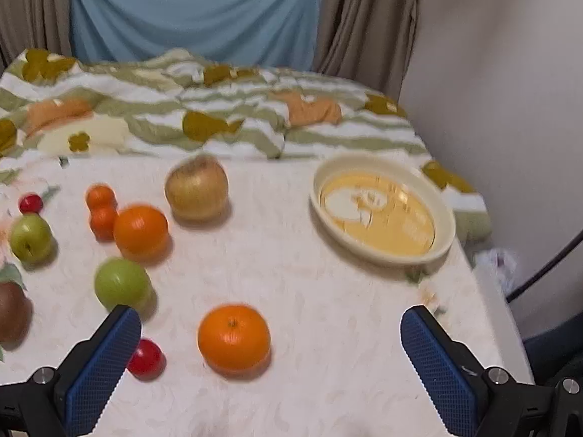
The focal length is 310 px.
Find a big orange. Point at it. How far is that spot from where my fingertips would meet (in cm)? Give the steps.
Where the fingertips would meet: at (272, 307), depth ≈ 12.9 cm
Big orange: at (233, 333), depth ≈ 21.7 cm
Forward = object depth - fingertip depth = 21.7 - 12.9 = 8.8 cm
Right of the fingertips ≈ -2.8 cm
Down from the fingertips ≈ 4.6 cm
Distance = sqrt(forward^2 + right^2 + down^2) = sqrt(8.8^2 + (-2.8)^2 + 4.6^2) = 10.3 cm
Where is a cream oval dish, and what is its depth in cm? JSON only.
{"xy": [381, 208], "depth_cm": 39.4}
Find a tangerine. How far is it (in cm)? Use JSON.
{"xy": [141, 226], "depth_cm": 28.0}
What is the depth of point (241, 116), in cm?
89.3
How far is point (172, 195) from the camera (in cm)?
31.5
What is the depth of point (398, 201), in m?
0.409
